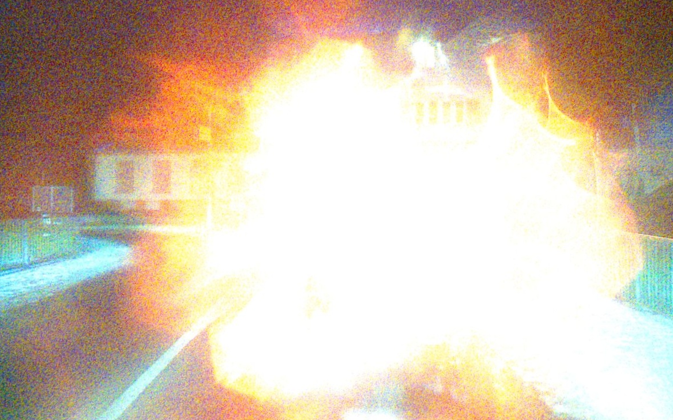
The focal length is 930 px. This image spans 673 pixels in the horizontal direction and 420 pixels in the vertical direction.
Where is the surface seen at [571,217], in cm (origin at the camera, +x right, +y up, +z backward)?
(443, -13, -1749)

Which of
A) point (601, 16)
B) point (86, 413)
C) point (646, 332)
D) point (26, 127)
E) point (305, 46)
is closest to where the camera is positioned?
point (86, 413)

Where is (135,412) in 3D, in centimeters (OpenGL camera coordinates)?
(-142, -136, -662)

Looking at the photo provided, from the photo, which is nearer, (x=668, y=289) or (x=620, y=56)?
(x=668, y=289)

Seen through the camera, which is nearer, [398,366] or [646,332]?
[398,366]

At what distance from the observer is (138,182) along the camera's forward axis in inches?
2167

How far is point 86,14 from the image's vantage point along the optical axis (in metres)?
79.5

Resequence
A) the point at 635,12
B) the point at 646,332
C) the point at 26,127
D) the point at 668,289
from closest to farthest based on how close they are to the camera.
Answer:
the point at 646,332 < the point at 668,289 < the point at 635,12 < the point at 26,127

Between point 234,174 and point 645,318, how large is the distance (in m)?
44.7

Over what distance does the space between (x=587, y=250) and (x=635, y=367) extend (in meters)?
6.93

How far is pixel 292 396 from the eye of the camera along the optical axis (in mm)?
7856

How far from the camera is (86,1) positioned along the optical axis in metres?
79.4

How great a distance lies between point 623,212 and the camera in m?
19.8

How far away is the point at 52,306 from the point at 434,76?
4180 cm

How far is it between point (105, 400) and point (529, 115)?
82.6ft

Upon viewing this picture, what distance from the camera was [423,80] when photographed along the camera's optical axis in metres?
53.2

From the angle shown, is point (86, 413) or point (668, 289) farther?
point (668, 289)

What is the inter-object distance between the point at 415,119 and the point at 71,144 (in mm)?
28842

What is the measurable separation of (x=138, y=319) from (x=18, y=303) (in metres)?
2.74

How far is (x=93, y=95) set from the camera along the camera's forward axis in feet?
238

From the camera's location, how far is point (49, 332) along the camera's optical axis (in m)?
10.8

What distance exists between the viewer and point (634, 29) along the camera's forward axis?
54.3 ft

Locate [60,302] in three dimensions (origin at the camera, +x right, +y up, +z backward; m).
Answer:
(-4.09, -1.31, -13.90)
